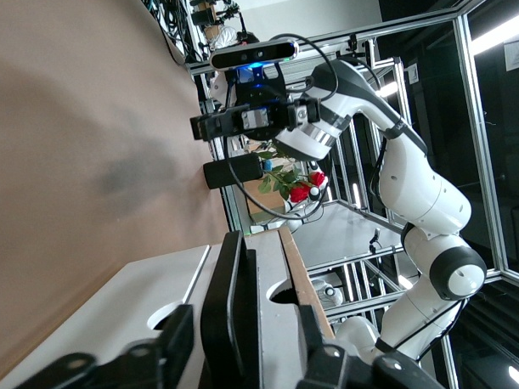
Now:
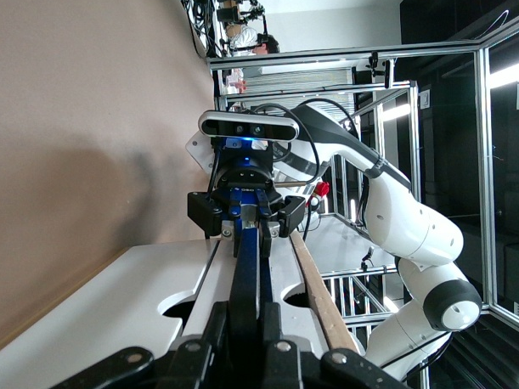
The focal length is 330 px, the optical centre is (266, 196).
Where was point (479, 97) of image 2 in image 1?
[463, 64]
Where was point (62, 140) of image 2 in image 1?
[38, 170]
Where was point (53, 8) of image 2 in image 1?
[10, 41]
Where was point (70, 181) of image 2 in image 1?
[52, 208]
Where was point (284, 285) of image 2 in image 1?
[271, 284]
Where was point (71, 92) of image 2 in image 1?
[42, 120]
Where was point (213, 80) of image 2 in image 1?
[196, 85]
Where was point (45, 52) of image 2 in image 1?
[7, 85]
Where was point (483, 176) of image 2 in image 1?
[478, 143]
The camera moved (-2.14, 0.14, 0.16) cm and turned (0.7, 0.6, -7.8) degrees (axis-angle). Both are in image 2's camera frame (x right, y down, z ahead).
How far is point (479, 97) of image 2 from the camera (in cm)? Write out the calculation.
Match in image 1: (463, 64)
Lens distortion: small
With the camera's turn undone = (463, 64) rotated by (-0.7, -0.6, 7.8) degrees = (473, 97)
Shift in x = 473 − 479 = -6 px, too small to triangulate
Depth ≈ 141.9 cm
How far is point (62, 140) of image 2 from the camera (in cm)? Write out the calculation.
Match in image 1: (38, 170)
Lens distortion: small
With the camera's turn undone = (38, 170) rotated by (-0.7, -0.6, 7.8) degrees = (39, 143)
Shift in x = 39 − 62 = -23 px
Pixels from centre = 39 − 266 = -227 px
Depth = (focal length × move right − pixels from centre × move ahead) / shift = (330 × (-2.14) − (-227) × 0.16) / (-23) = (-706.2 − (-36.32)) / (-23) = -669.88 / (-23) = 29.1 cm
